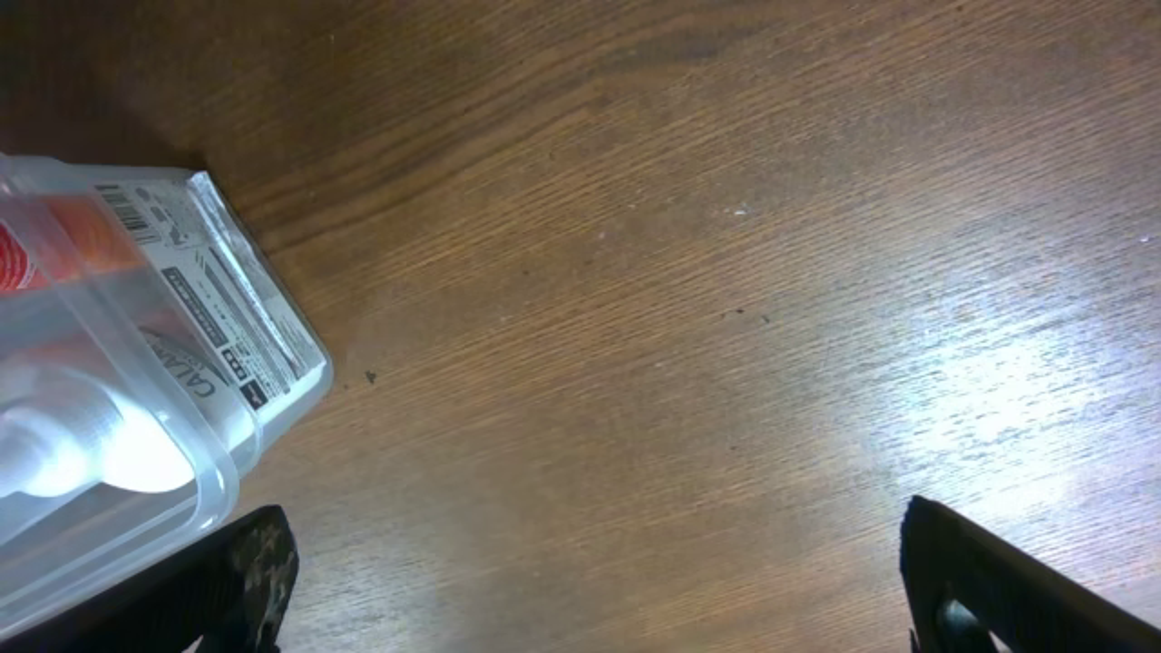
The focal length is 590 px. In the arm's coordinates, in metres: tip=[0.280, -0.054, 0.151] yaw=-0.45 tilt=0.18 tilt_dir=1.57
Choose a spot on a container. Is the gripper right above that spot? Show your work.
Container: at (167, 369)
Spot straight below the gripper: (607, 307)
Error right in the image ~ -0.128 m
Error up in the image ~ -0.002 m
Image right, in the arm's axes = (cos(yaw), sin(yaw)) = (cos(-0.45), sin(-0.45)) = (0.900, -0.435)
Image up, in the arm's axes = (-sin(yaw), cos(yaw)) = (0.435, 0.900)
Move = error right * image right + error up * image up = -0.128 * (0.900, -0.435) + (-0.002) * (0.435, 0.900) = (-0.116, 0.054) m
Target = tip + move = (0.280, -0.054) + (-0.116, 0.054) = (0.164, 0.000) m
Length of the move = sqrt((-0.116)**2 + 0.054**2) = 0.128 m
Lined up (within 0.02 m)? 0.128 >= 0.02, so no
